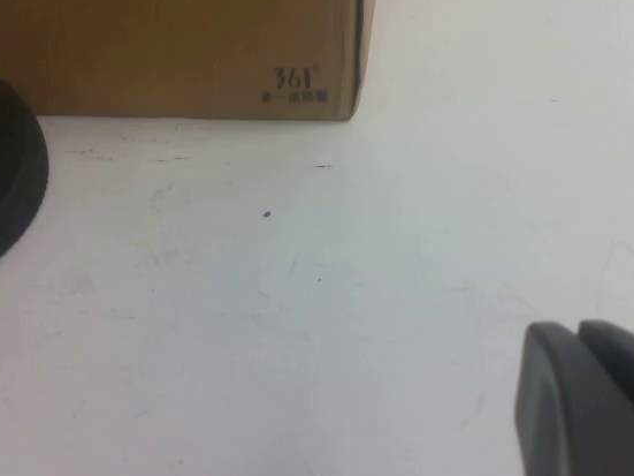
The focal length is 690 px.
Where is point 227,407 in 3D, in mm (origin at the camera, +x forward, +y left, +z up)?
(263, 34, -64)

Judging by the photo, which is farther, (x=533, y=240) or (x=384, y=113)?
(x=384, y=113)

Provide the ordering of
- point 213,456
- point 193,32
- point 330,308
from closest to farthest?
1. point 213,456
2. point 330,308
3. point 193,32

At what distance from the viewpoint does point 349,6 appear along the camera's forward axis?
1.170ft

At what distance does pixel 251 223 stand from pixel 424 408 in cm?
13.2

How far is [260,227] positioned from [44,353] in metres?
0.114

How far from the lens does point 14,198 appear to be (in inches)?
13.16

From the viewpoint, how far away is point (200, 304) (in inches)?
11.92

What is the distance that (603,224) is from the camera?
0.334m

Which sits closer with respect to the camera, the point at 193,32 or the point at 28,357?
the point at 28,357

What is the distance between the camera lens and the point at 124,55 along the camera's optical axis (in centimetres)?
38.2

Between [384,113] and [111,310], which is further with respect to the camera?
[384,113]

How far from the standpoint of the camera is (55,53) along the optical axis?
0.385 m

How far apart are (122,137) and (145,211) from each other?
7.3cm

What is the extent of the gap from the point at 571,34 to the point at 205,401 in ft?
1.197

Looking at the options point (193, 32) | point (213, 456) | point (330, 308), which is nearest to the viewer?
point (213, 456)

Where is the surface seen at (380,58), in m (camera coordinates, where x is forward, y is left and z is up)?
(0.465, -0.042, 0.120)

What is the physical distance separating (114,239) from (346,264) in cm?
11.5

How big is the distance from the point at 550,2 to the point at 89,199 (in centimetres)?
36.4

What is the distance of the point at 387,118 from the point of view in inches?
16.14

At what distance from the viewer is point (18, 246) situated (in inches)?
13.20

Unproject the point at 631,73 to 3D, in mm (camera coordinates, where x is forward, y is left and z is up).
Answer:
(438, -195, 102)

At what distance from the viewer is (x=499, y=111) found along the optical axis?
1.350 ft
